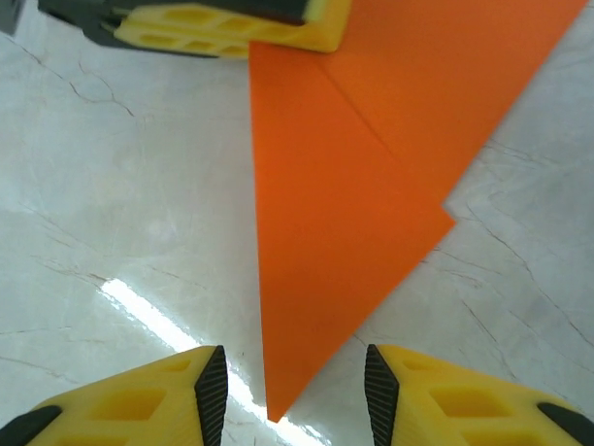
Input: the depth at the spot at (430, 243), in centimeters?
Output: 13.4 centimeters.
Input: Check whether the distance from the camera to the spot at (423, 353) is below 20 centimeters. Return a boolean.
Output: True
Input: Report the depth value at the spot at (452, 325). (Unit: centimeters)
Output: 13.0 centimeters.
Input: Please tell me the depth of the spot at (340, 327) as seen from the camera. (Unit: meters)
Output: 0.133 meters.
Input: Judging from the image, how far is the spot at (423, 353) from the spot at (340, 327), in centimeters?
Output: 2.9 centimeters.
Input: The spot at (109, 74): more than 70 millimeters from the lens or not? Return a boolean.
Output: True
